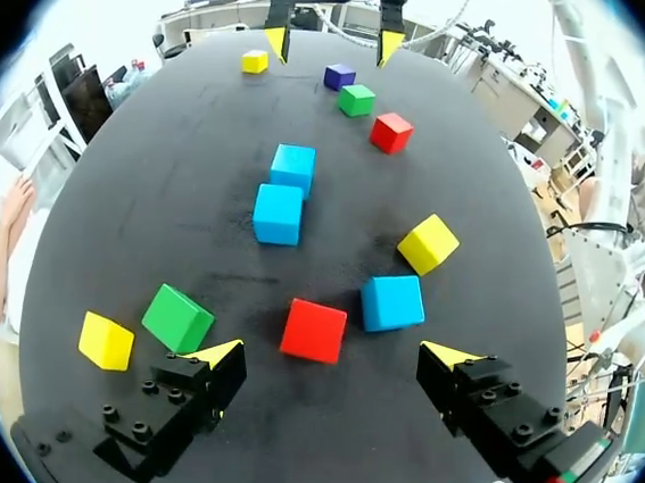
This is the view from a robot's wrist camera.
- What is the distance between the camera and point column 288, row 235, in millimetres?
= 163
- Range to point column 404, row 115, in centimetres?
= 28.4
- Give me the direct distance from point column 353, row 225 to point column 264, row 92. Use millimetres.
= 230
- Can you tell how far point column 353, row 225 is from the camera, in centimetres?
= 19.0
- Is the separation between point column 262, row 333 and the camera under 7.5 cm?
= no
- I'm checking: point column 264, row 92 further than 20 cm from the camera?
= yes
